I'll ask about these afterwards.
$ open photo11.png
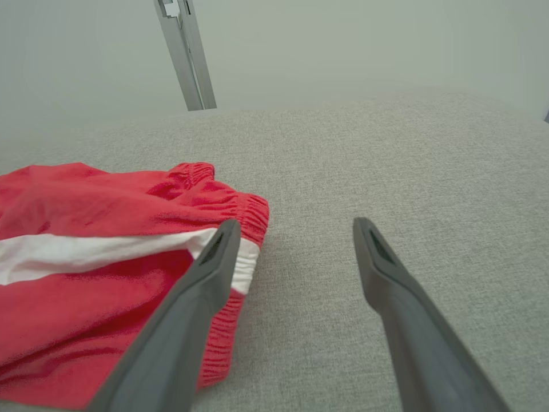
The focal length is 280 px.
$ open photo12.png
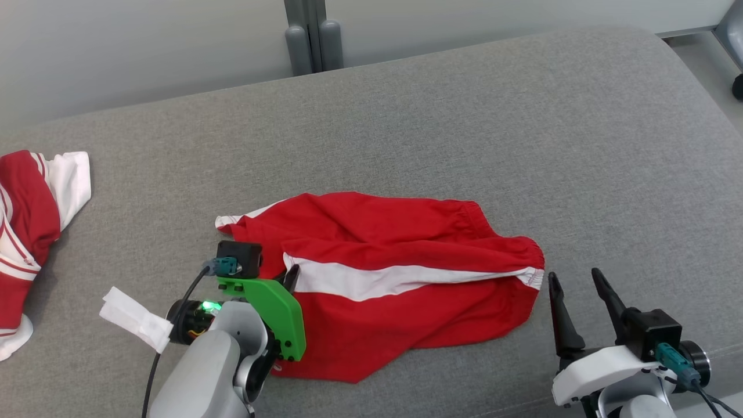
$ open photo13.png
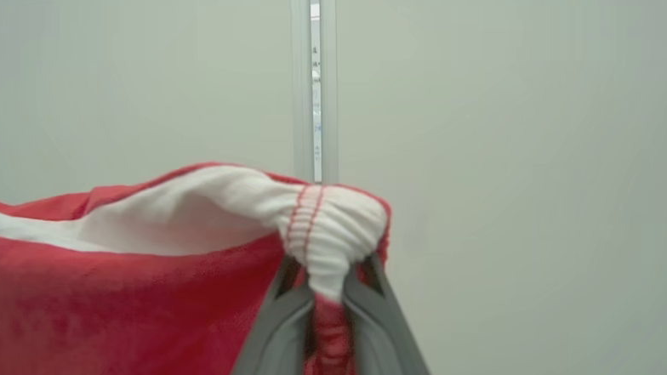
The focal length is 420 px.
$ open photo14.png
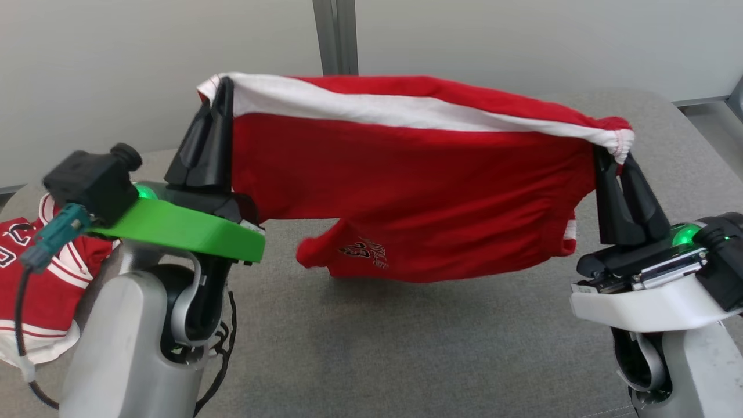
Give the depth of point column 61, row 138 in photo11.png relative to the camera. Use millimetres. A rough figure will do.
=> That's 391 mm.
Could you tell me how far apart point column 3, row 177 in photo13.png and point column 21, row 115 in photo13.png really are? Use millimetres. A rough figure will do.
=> Close to 141 mm.
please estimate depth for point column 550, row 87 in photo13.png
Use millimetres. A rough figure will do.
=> Roughly 740 mm from the viewpoint.
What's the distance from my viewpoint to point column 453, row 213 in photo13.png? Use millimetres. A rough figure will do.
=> I'd estimate 748 mm.
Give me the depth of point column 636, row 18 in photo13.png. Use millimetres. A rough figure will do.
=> Estimated at 726 mm.
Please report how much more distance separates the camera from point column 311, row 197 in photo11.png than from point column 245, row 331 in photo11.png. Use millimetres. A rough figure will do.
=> I'd say 73 mm.
